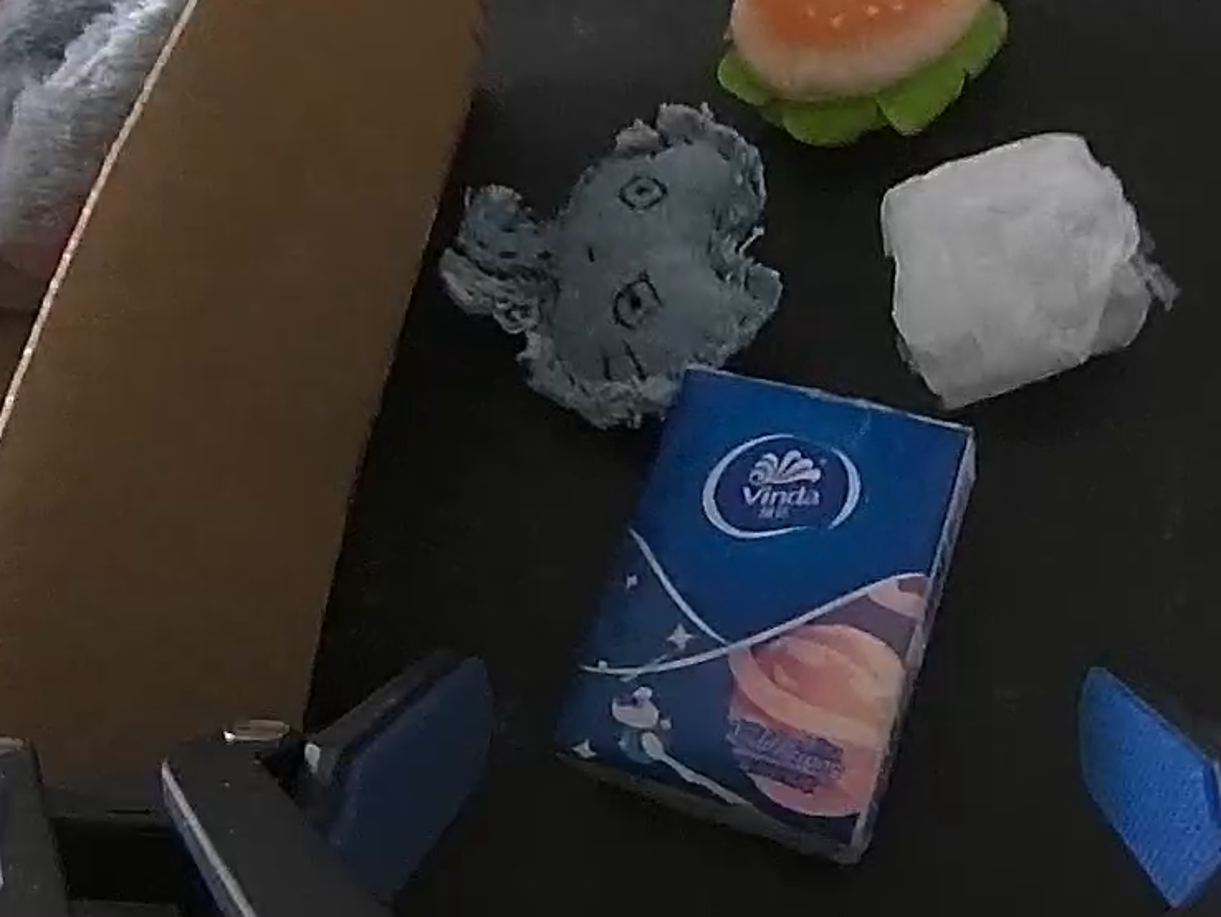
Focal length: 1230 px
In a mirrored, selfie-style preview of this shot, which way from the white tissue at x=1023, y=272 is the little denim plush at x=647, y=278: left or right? right
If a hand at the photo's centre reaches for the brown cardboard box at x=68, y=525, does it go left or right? left
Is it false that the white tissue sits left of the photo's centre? yes
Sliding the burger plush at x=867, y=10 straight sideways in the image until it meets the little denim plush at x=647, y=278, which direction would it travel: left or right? left
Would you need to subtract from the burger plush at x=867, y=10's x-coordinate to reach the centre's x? yes
